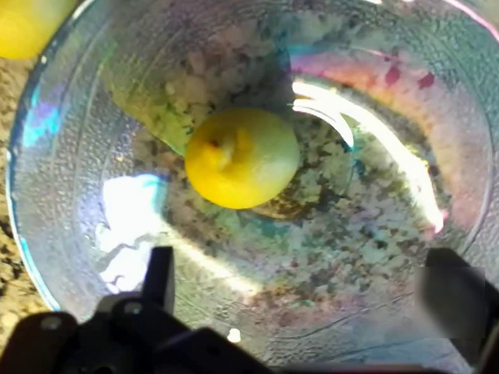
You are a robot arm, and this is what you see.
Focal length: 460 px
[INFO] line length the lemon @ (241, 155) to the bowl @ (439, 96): 13.4 centimeters
